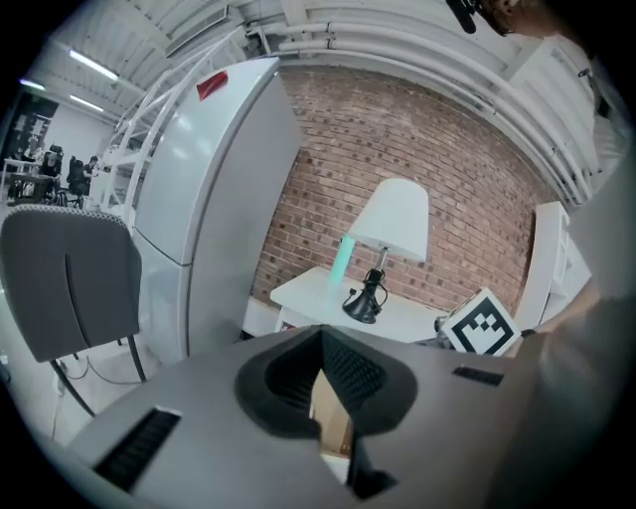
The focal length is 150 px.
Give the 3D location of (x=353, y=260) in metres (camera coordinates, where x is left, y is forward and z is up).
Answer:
(-0.206, 0.897, -0.042)

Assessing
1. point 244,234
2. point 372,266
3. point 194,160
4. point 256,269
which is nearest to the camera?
point 194,160

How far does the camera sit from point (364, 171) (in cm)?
86.0

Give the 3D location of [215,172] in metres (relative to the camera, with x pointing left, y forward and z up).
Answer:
(0.338, 0.394, 0.265)

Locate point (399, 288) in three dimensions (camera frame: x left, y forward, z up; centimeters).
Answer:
(-50.4, 85.9, -21.8)

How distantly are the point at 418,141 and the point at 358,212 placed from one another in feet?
2.32

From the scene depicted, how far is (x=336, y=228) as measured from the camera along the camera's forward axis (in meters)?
0.90

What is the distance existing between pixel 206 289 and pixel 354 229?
618 millimetres

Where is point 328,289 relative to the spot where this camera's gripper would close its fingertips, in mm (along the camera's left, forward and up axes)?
(-25, 425, -77)

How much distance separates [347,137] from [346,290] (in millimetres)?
982

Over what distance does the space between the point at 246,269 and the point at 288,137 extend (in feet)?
2.54

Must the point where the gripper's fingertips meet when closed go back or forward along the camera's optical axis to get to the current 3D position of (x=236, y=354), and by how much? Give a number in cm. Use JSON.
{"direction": "back", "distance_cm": 5.0}

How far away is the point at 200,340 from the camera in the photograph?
53.8 centimetres

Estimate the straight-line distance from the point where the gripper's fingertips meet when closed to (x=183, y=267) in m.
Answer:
0.53

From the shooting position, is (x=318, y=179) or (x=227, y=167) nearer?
(x=227, y=167)

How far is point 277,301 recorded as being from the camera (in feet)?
1.11

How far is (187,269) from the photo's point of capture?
0.41 m

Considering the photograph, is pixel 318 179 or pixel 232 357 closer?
pixel 232 357

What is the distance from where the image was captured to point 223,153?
38.5cm

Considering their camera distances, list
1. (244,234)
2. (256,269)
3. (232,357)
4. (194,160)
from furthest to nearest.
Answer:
(256,269), (244,234), (194,160), (232,357)

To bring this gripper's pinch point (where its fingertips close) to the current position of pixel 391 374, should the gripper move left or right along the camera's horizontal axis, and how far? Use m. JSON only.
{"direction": "right", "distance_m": 0.024}

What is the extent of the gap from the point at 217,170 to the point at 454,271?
135.6cm

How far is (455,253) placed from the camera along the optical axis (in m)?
0.79

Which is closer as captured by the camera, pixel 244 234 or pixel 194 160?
pixel 194 160

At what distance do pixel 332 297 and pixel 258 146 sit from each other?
2.174ft

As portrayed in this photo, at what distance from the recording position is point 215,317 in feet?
2.07

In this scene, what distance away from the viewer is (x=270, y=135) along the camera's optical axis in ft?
1.82
